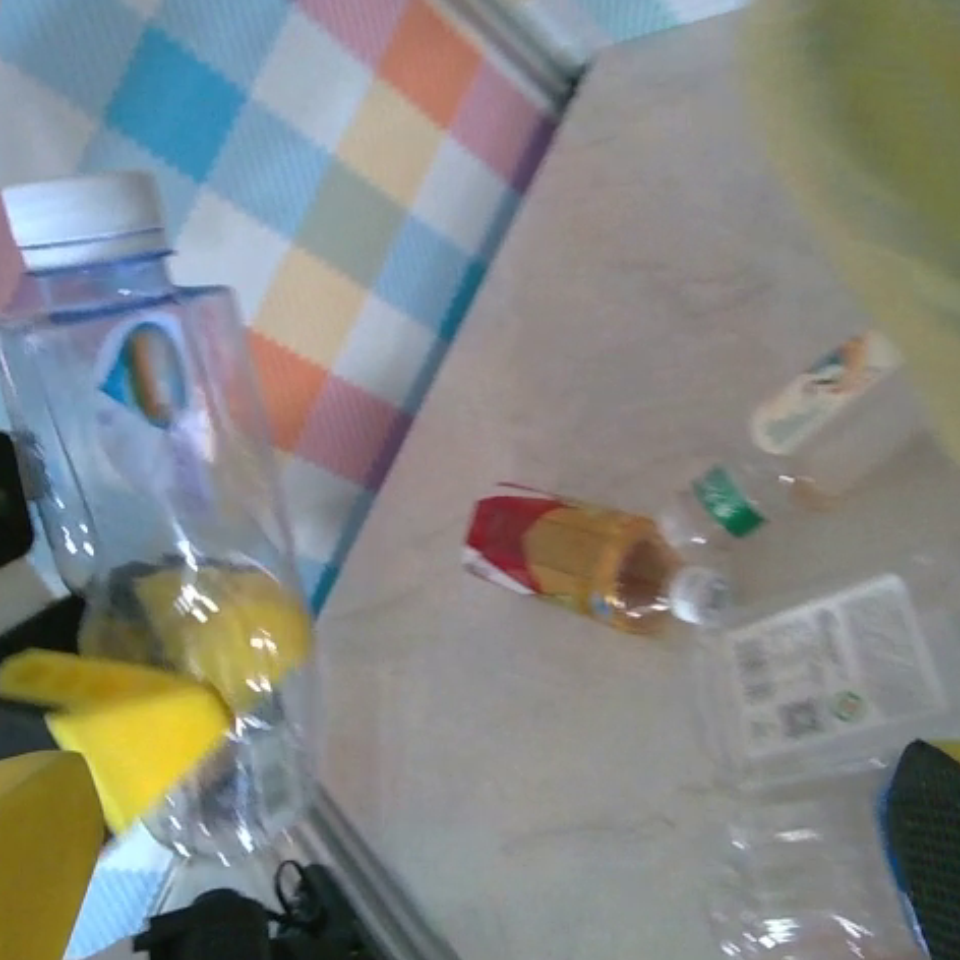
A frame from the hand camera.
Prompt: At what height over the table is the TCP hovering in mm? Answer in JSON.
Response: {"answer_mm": 318}

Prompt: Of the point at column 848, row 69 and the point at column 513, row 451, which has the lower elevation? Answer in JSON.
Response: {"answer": "point at column 513, row 451"}

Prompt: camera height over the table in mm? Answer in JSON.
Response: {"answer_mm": 387}

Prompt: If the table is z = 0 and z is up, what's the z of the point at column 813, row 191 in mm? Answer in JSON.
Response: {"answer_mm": 286}

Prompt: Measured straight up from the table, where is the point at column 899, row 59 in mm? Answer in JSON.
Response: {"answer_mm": 256}

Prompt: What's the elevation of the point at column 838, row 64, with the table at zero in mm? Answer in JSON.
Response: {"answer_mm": 275}

